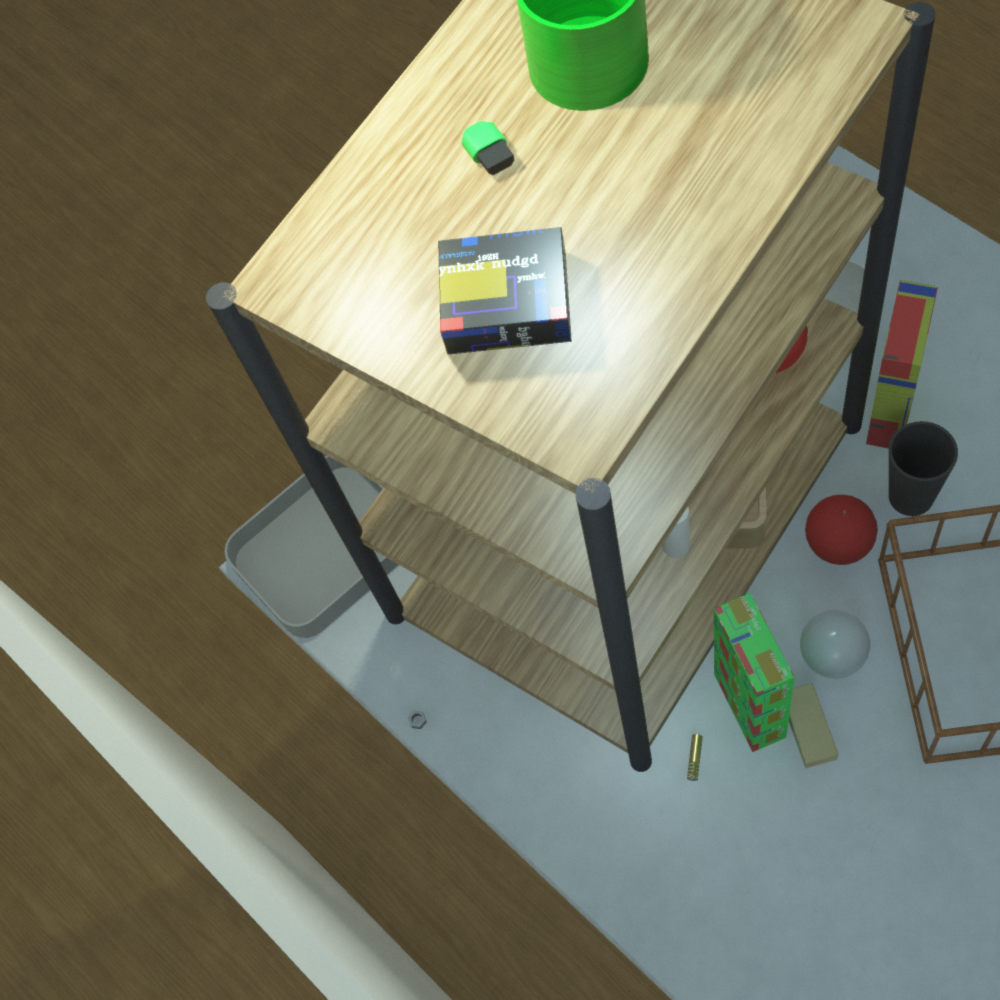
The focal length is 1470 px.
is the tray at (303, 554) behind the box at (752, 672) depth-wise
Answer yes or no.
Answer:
Yes.
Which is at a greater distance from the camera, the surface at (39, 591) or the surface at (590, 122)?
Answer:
The surface at (39, 591).
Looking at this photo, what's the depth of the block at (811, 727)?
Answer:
1.41 m.
